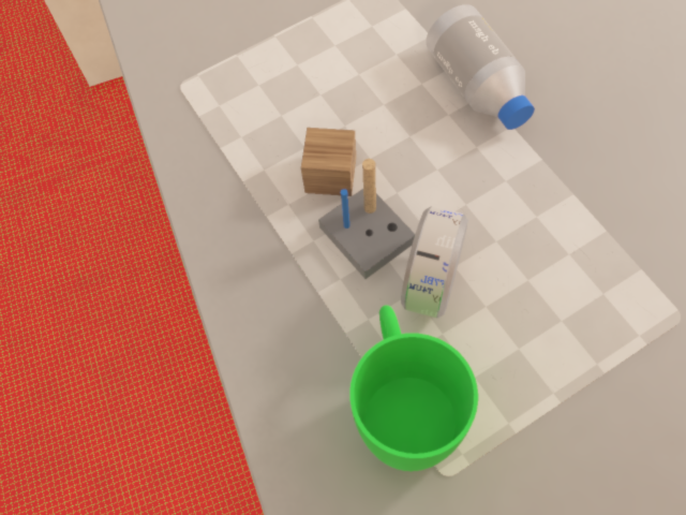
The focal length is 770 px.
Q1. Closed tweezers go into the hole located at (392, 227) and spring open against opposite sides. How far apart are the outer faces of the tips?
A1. 0.9 cm

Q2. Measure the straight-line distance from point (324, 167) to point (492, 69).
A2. 17.3 cm

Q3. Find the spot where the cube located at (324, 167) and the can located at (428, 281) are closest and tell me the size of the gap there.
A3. 7.6 cm

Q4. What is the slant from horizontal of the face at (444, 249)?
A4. 11 degrees

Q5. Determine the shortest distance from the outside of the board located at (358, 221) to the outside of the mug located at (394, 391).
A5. 5.3 cm

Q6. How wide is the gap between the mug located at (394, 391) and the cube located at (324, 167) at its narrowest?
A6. 13.0 cm

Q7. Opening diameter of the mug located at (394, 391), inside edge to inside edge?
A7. 8.2 cm

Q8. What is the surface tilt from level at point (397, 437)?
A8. 0 degrees

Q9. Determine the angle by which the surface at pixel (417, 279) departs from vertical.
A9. 42 degrees

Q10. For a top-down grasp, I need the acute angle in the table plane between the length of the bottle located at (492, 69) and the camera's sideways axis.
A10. 63 degrees

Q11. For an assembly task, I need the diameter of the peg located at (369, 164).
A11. 1.0 cm

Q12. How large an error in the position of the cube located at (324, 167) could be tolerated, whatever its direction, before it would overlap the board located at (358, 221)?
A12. 0.7 cm

